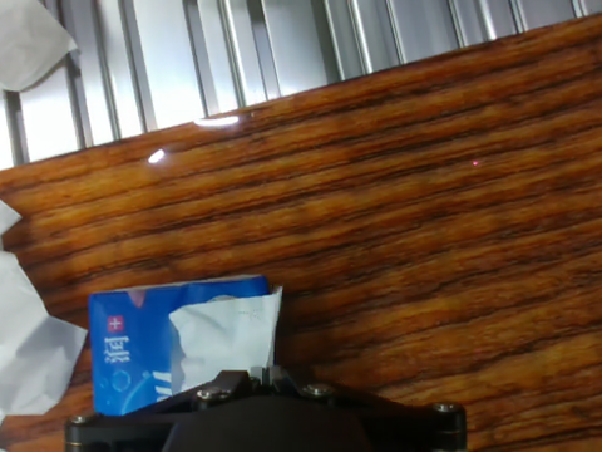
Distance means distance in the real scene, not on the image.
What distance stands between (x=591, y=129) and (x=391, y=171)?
0.407ft

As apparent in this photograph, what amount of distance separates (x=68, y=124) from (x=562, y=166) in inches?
11.90

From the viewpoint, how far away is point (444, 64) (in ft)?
1.165

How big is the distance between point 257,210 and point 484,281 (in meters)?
0.141

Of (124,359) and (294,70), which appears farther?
(294,70)

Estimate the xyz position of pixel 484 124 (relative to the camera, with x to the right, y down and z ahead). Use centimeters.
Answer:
(11.2, -6.2, 35.2)

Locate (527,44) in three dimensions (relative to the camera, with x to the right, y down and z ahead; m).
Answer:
(0.140, -0.112, 0.359)

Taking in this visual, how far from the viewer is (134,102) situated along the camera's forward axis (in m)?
0.347

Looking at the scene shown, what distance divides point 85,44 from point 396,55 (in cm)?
19.5

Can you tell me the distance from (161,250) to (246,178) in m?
0.067

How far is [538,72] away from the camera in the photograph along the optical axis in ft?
1.171

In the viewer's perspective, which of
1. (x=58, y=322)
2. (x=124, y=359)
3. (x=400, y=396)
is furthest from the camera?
(x=400, y=396)

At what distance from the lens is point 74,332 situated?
32.3 centimetres

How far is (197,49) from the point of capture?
1.155ft

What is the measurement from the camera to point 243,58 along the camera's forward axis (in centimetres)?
35.2

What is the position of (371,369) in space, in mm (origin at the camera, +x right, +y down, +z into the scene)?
(41, 84, 335)

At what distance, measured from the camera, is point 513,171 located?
35.0 centimetres

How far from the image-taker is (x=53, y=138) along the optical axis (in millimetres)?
342

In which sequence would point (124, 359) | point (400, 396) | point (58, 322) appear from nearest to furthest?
1. point (124, 359)
2. point (58, 322)
3. point (400, 396)

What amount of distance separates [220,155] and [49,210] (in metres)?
0.108

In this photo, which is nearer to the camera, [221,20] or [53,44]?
[53,44]

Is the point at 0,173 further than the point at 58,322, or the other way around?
the point at 0,173

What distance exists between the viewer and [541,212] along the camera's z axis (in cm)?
34.8
